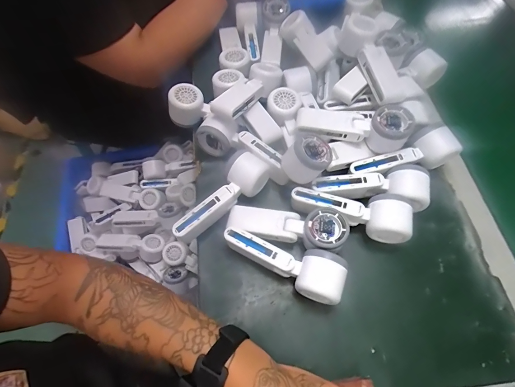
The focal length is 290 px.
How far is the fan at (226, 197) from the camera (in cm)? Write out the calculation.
Endpoints: (261, 160), (183, 241)
Real span ≈ 16.7 cm
Apparent span = √((261 − 183)² + (241 − 160)²) = 112 px
Distance = focal length × real span / apparent span = 290 × 16.7 / 112 = 43.2 cm
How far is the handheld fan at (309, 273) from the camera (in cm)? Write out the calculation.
Endpoints: (224, 238), (347, 269)
Real span ≈ 16.7 cm
Apparent span = √((347 − 224)² + (269 − 238)²) = 127 px
Distance = focal length × real span / apparent span = 290 × 16.7 / 127 = 38.1 cm
